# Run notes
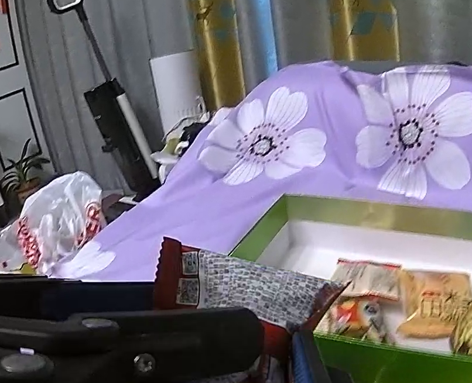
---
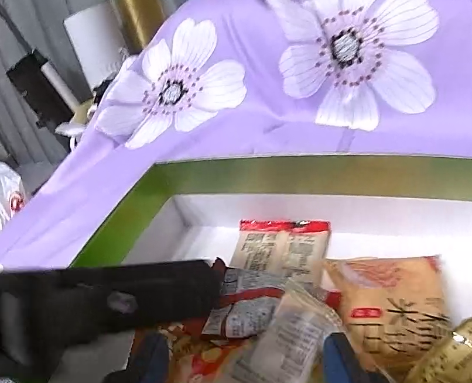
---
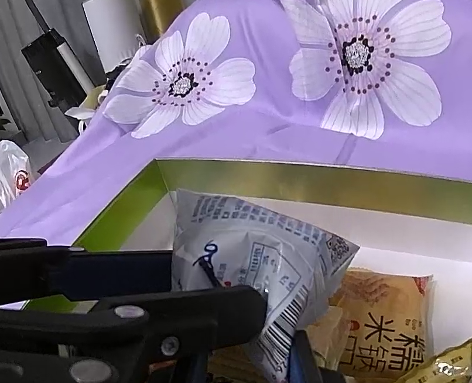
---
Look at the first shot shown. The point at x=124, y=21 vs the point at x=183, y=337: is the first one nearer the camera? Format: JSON {"value": false}
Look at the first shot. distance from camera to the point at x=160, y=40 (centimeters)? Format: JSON {"value_cm": 136.3}
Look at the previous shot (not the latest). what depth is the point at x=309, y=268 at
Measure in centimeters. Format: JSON {"value_cm": 23.1}
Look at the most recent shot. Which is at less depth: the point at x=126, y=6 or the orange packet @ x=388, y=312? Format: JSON {"value": "orange packet @ x=388, y=312"}
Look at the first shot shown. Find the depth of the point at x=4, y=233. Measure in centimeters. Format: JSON {"value_cm": 89.7}
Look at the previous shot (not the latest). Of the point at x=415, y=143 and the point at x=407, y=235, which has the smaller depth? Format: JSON {"value": "point at x=407, y=235"}
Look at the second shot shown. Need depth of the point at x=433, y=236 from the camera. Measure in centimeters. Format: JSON {"value_cm": 22.9}
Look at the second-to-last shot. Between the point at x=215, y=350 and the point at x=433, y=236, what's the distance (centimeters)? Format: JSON {"value_cm": 17.2}
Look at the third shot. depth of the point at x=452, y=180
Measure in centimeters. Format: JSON {"value_cm": 19.4}
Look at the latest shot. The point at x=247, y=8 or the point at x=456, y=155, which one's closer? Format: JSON {"value": "point at x=456, y=155"}
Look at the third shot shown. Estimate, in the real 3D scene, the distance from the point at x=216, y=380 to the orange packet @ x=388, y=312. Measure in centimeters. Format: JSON {"value_cm": 9.9}
